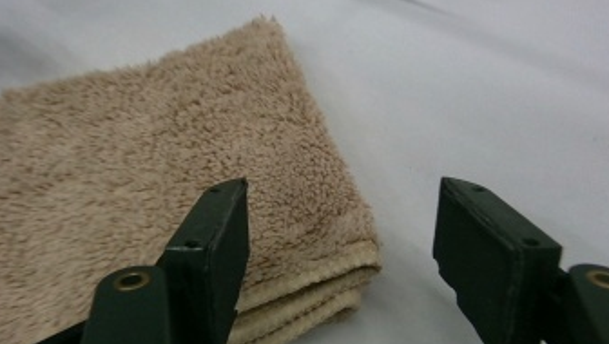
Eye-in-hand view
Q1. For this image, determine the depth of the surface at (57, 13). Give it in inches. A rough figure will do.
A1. About 9 in.

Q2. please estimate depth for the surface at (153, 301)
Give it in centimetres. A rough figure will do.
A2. It's roughly 6 cm from the lens.

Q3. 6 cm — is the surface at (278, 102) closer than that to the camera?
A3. No

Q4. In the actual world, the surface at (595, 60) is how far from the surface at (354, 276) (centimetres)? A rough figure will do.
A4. About 15 cm, straight-line.

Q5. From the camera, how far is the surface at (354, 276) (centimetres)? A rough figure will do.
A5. Looks like 9 cm.

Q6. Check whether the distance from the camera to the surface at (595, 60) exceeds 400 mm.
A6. No

